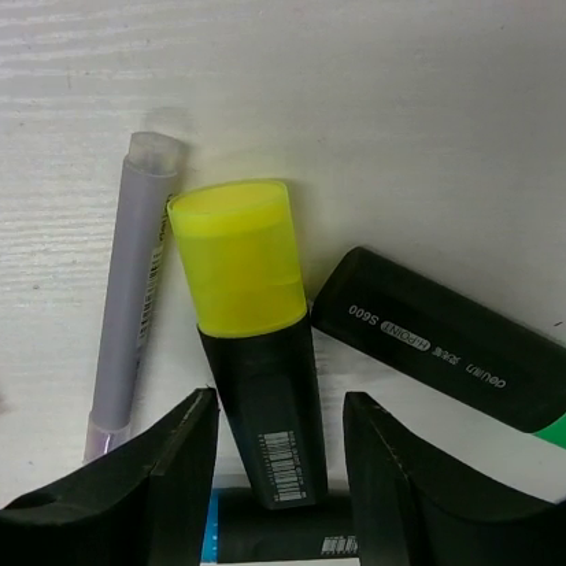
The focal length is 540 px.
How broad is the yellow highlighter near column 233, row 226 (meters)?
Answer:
0.026
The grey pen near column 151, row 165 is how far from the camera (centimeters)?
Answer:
11.5
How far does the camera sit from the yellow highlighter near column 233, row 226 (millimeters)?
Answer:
113
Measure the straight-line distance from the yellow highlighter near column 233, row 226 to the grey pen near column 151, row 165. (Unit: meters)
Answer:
0.022
